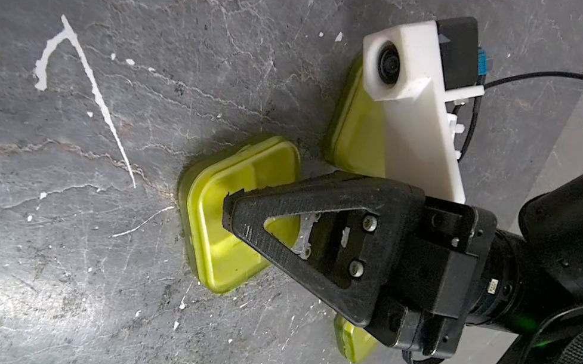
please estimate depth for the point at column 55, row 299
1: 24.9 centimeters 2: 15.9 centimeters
2
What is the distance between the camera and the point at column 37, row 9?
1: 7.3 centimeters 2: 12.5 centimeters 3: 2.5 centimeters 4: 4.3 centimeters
2
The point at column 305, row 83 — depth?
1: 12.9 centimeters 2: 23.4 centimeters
2
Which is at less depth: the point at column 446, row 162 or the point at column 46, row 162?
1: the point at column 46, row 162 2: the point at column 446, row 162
1
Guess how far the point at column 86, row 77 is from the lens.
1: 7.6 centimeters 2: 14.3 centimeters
2
